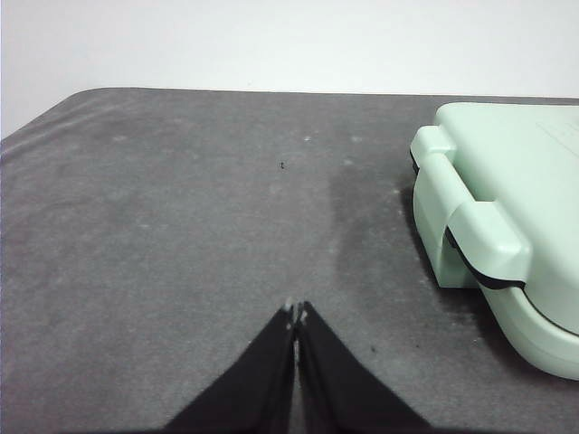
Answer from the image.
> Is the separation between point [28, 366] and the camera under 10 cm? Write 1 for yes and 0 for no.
0
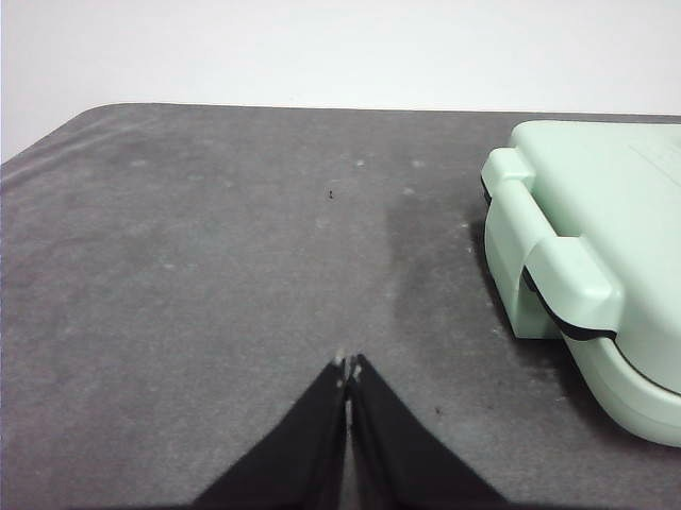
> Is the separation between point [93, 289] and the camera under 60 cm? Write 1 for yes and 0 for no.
1
